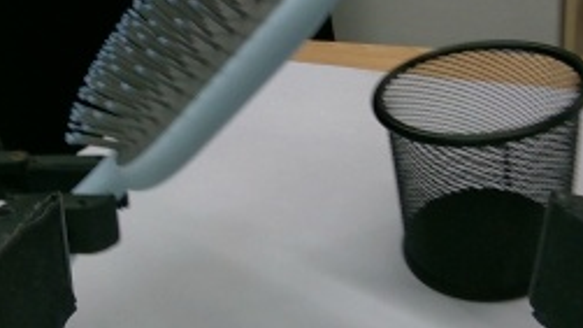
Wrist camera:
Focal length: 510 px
> What's the minimum gripper opening that fits around the cup?
8.0 centimetres.
> Please, the length of the cup?
12.5 centimetres.
